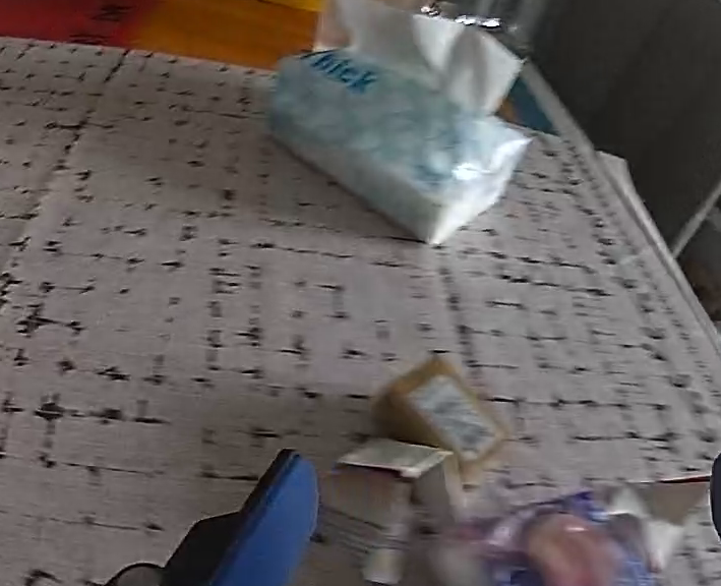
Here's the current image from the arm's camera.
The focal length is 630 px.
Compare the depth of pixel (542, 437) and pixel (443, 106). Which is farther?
pixel (443, 106)

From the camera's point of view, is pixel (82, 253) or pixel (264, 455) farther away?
pixel (82, 253)

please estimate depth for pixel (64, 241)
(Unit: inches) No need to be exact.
11 in

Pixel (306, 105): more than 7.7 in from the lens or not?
yes

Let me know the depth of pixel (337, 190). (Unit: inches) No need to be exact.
15 in

